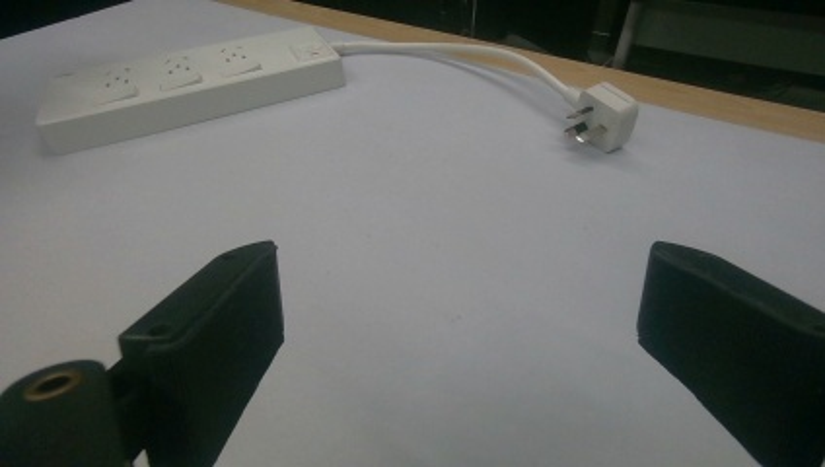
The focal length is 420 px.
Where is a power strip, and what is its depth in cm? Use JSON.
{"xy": [113, 102], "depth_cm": 30.2}
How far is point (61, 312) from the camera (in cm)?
19.9
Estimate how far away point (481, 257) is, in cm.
21.7
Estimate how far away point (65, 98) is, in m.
0.306
